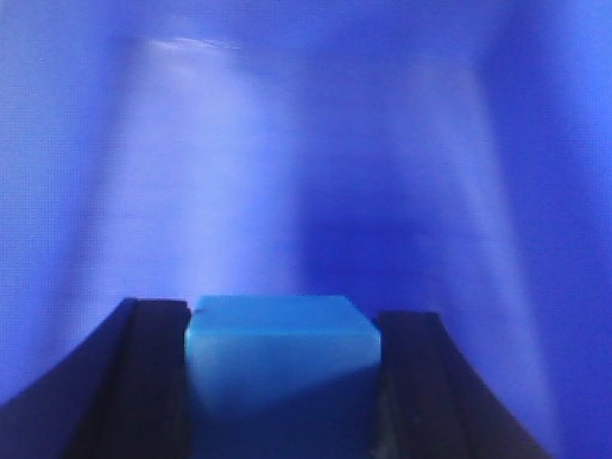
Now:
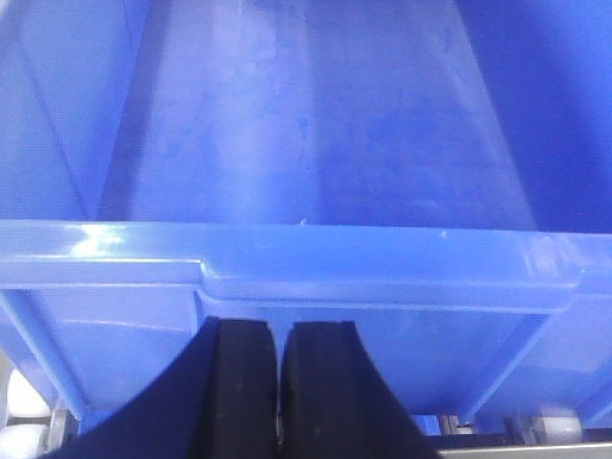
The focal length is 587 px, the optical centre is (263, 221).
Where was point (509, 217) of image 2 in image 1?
[525, 397]
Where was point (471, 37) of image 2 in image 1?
[491, 126]
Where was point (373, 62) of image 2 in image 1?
[374, 157]
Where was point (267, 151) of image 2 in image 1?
[240, 290]
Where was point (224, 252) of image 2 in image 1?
out of view
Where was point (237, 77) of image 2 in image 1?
[209, 177]
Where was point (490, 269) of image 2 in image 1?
out of view
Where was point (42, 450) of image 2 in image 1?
out of view
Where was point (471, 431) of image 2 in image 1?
out of view
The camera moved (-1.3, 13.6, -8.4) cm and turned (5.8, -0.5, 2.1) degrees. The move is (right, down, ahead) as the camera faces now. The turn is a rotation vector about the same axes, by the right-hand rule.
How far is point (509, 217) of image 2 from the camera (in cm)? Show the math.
Match in image 1: (525, 397)
Lens distortion: small
Corrected for the turn = (525, 397) rotated by (-5.8, 0.5, -2.1) degrees = (548, 454)
Parallax in y = 454 - 217 = 237 px
Pixels from centre = 454 - 221 = 233 px
Depth = (focal length * move down - pixels from centre * move ahead) / parallax = (587 * 13.6 - 233 * (-8.4)) / 237 = (7983.2 - (-1957.2)) / 237 = 9940.4 / 237 = 41.9 cm
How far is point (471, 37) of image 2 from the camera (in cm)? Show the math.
Match in image 1: (491, 126)
Lens distortion: small
Corrected for the turn = (491, 126) rotated by (-5.8, 0.5, -2.1) degrees = (492, 178)
Parallax in y = 178 - 37 = 141 px
Pixels from centre = 178 - 221 = -43 px
Depth = (focal length * move down - pixels from centre * move ahead) / parallax = (587 * 13.6 - (-43) * (-8.4)) / 141 = (7983.2 - 361.2) / 141 = 7622 / 141 = 54.1 cm
